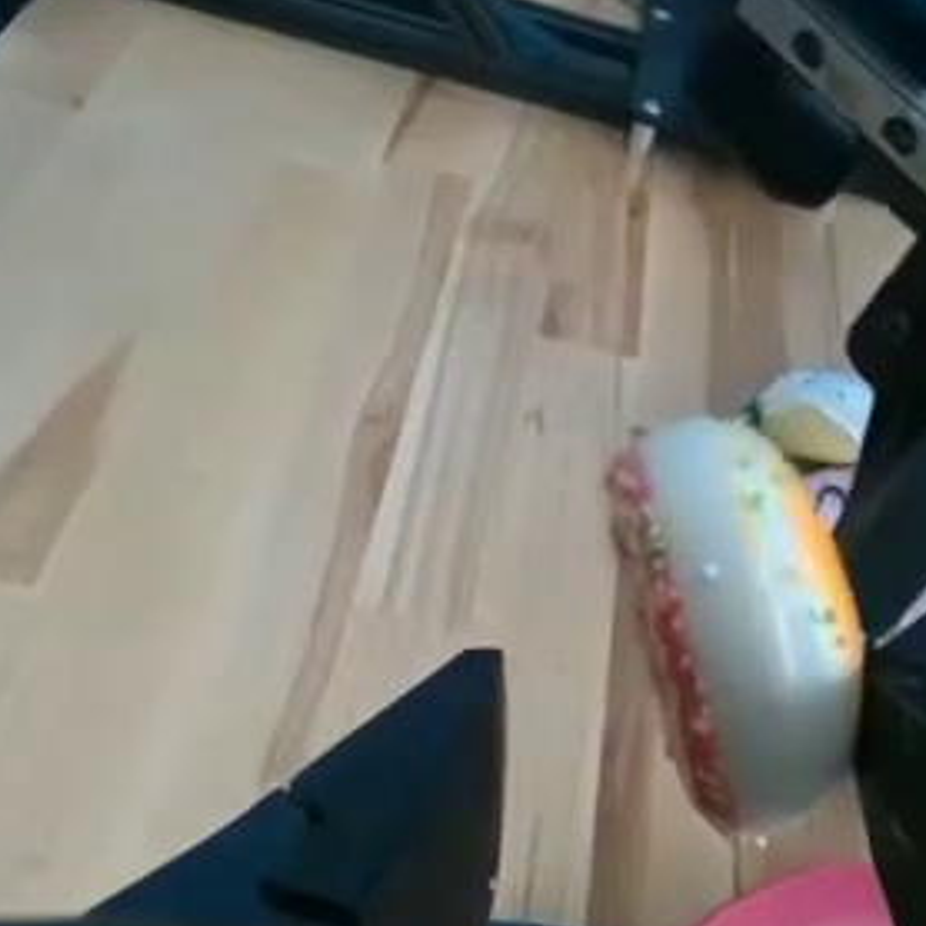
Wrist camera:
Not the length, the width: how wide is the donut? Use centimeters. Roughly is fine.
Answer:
2 centimeters
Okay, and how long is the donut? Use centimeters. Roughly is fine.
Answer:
4 centimeters
